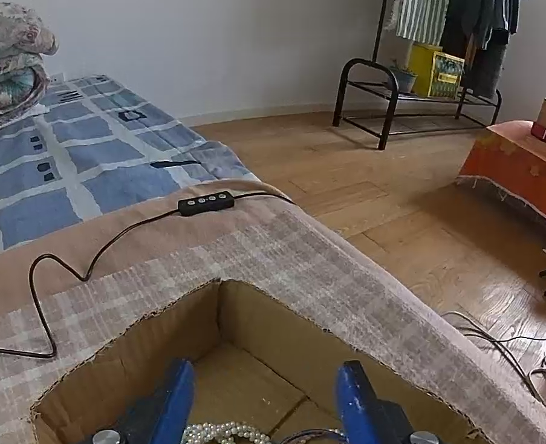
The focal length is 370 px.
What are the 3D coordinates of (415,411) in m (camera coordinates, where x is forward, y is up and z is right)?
(0.196, -0.114, 0.090)

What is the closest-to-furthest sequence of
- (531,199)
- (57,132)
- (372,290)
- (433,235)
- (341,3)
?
(372,290)
(57,132)
(433,235)
(531,199)
(341,3)

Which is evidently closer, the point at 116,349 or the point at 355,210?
the point at 116,349

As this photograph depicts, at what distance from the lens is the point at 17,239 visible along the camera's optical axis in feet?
1.262

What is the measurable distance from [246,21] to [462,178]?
3.836ft

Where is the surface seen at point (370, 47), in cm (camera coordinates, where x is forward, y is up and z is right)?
(204.2, 107.4, 58.7)

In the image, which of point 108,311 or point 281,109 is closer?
point 108,311

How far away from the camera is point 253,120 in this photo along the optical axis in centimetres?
180.7

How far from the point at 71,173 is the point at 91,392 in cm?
45.0

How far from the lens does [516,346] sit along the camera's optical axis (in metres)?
0.740

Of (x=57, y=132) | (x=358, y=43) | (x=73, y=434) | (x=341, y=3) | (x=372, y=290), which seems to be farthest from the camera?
(x=358, y=43)

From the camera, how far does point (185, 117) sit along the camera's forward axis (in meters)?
1.622

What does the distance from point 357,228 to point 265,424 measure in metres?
0.903

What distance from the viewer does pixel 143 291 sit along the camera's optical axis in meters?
0.319

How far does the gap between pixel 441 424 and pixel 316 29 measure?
6.407 feet

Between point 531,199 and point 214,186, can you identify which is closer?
point 214,186

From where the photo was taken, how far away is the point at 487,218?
50.13 inches

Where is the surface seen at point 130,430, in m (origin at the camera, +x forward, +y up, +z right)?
(0.079, -0.052, -0.036)

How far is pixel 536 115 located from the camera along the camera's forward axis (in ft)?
7.385

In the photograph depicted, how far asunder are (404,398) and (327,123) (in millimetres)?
1826

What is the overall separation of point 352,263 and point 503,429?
220mm

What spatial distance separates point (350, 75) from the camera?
6.095ft

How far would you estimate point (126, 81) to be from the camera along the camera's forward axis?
1.359 metres
